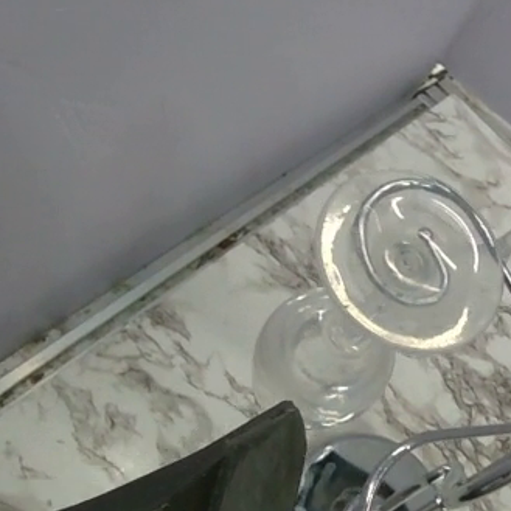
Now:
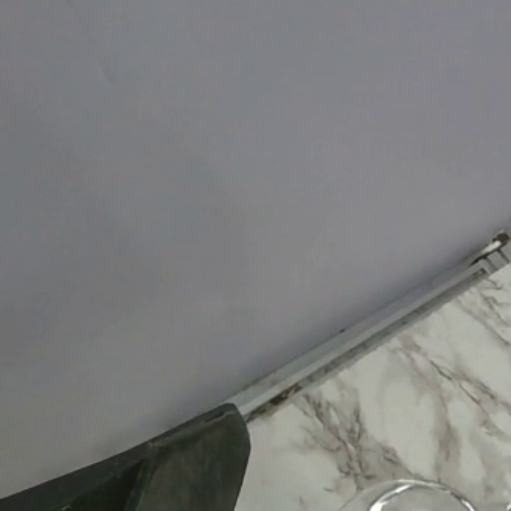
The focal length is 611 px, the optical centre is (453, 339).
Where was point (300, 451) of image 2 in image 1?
[259, 289]
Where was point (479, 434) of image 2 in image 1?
hidden
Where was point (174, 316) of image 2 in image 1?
[99, 106]
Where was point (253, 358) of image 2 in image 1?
[194, 192]
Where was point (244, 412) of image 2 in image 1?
[193, 256]
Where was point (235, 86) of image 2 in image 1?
out of view
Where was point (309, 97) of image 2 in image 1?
out of view
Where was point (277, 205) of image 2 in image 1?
out of view
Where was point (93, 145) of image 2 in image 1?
out of view
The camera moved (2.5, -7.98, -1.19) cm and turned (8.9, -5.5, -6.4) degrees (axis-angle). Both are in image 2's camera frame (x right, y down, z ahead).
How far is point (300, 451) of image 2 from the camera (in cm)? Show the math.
In image 1: (259, 289)
Lens distortion: small
Corrected for the turn = (259, 289) rotated by (-8.9, 5.5, 6.4) degrees = (324, 367)
Disparity in y = 367 − 451 = -84 px
Pixels from centre = 367 − 339 = 28 px
Depth = (focal length × move down − pixels from centre × move ahead) ÷ disparity = (611 × (-7.98) − 28 × (-1.19)) ÷ (-84) = (-4875.78 − (-33.32)) ÷ (-84) = -4842.46 ÷ (-84) = 57.6 cm
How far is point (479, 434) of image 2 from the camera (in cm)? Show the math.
In image 1: hidden, so can't triangulate
Depth by eye ≈ 67.0 cm
